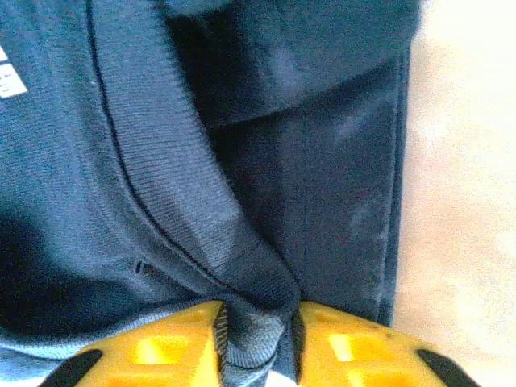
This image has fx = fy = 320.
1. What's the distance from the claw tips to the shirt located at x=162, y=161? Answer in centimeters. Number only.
5
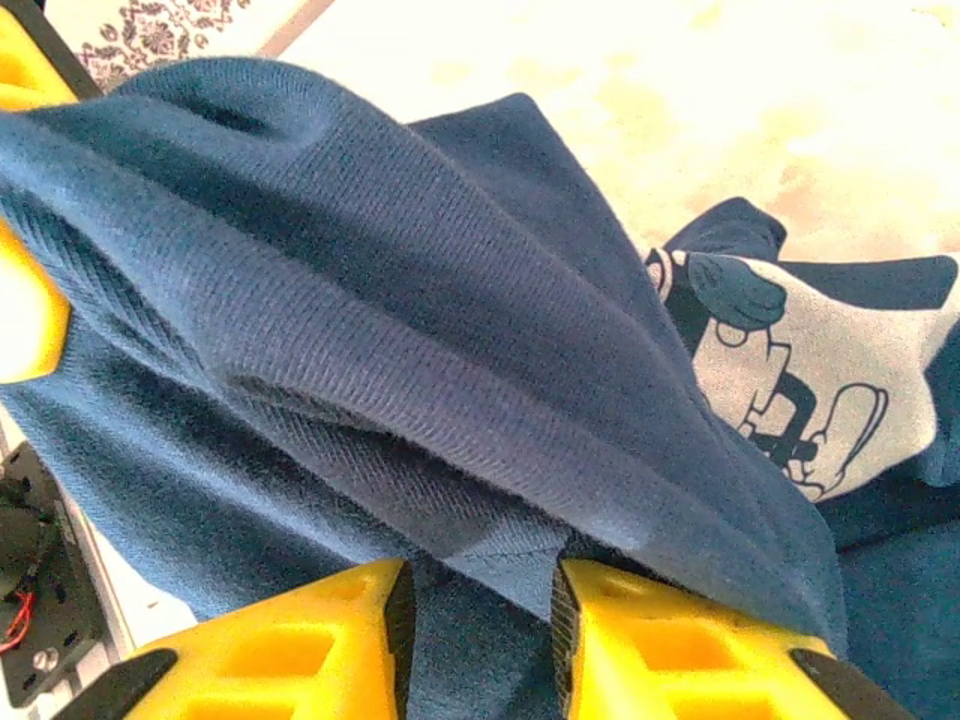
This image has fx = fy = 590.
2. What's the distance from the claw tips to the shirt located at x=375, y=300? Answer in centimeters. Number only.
5
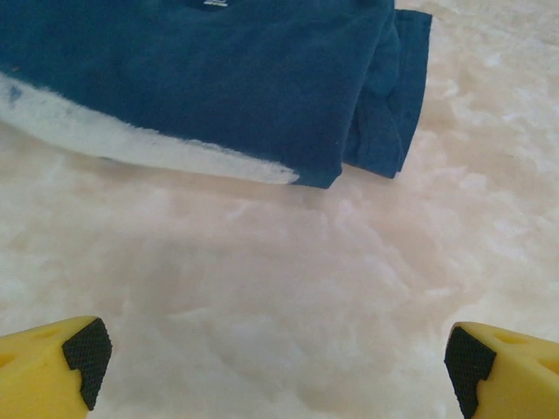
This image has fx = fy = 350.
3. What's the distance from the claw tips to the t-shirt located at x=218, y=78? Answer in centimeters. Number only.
15
